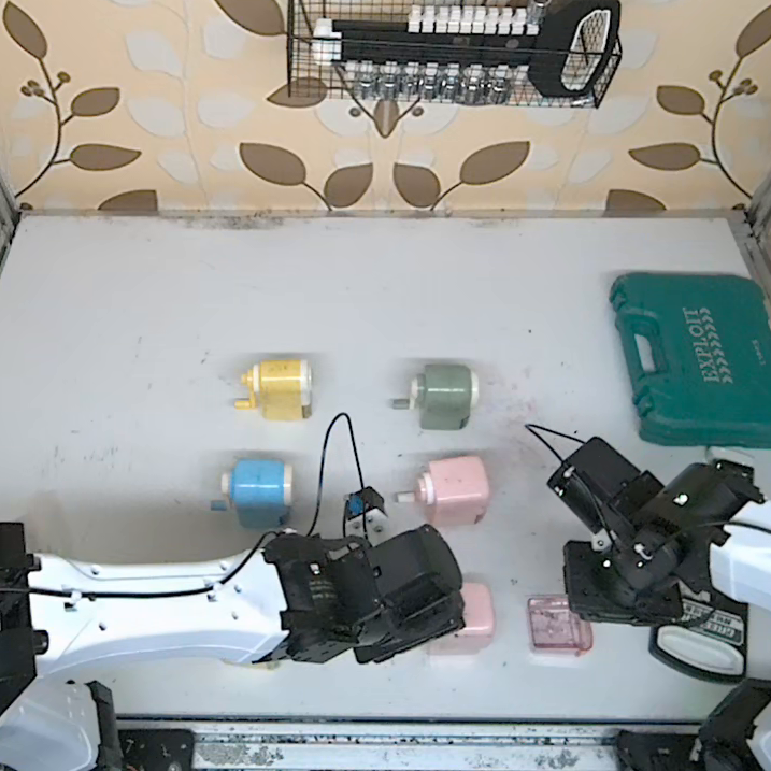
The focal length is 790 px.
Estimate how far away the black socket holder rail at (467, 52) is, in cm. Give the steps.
Endpoints: (467, 4), (467, 100)
Physical size ≈ 10.8 cm
Size in the image = 100 − 4 = 96 px
Depth = focal length × physical size / size in the image = 790 × 10.8 / 96 = 88.9 cm
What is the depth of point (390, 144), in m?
1.164
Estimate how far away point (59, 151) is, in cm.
117.7
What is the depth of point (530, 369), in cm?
105.7
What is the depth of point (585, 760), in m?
0.768
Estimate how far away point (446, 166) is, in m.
1.197
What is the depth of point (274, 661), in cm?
56.9
